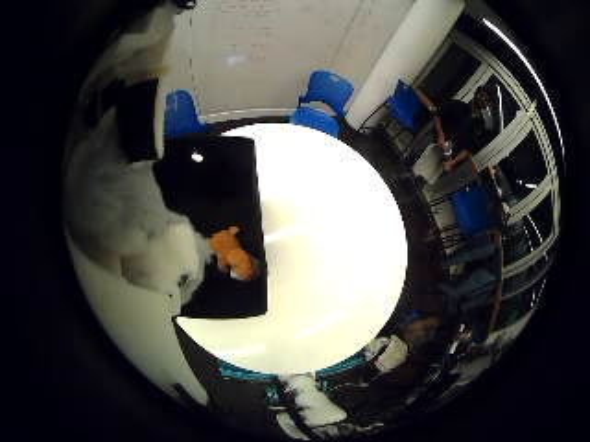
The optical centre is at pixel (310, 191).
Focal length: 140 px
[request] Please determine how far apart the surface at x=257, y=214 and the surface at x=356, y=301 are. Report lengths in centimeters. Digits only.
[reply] 48.8
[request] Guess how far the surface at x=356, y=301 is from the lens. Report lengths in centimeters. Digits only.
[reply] 39.4
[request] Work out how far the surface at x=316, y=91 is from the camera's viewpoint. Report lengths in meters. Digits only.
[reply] 1.193
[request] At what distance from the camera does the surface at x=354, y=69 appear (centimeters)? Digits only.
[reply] 141.3
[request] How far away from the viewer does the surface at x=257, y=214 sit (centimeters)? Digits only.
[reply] 19.1
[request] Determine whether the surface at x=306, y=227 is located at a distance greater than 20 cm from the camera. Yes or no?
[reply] yes
